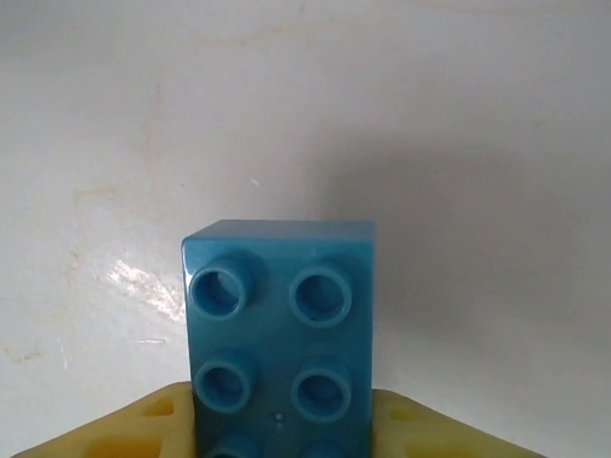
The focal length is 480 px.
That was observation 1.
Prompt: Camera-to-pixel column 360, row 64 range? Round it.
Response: approximately 0.12 meters

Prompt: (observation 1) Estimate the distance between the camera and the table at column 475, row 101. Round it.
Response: approximately 0.12 meters

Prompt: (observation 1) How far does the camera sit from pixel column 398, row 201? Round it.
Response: approximately 0.12 meters

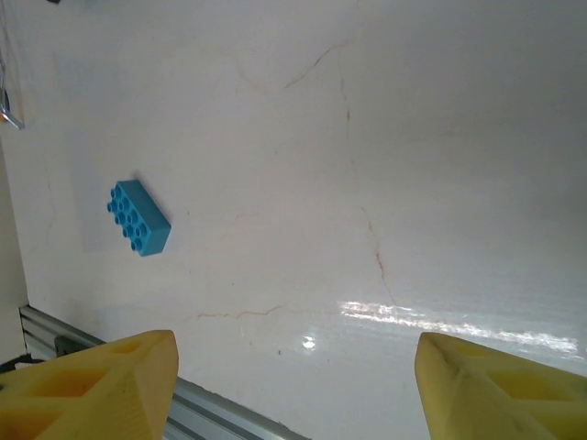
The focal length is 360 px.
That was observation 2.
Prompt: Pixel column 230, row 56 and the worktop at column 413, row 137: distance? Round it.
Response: approximately 0.13 meters

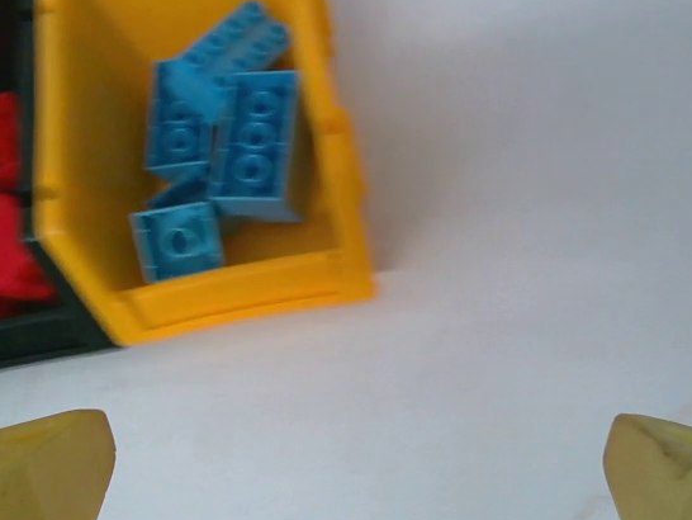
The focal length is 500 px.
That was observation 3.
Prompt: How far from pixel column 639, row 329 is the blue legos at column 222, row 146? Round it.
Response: approximately 0.20 meters

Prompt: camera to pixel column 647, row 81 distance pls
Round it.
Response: approximately 0.24 meters

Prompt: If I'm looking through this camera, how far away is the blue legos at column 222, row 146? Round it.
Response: approximately 0.22 meters

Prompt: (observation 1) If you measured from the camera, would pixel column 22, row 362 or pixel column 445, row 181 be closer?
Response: pixel column 445, row 181

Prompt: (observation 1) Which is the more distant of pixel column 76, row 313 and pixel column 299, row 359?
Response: pixel column 76, row 313

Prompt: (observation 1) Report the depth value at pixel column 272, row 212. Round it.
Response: approximately 0.13 meters

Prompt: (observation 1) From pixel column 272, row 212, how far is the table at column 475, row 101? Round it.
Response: approximately 0.06 meters

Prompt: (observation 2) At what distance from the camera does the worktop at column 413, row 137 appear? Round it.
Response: approximately 0.16 meters

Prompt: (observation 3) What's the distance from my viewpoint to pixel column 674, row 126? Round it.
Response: approximately 0.24 meters

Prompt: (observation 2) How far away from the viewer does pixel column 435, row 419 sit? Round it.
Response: approximately 0.08 meters

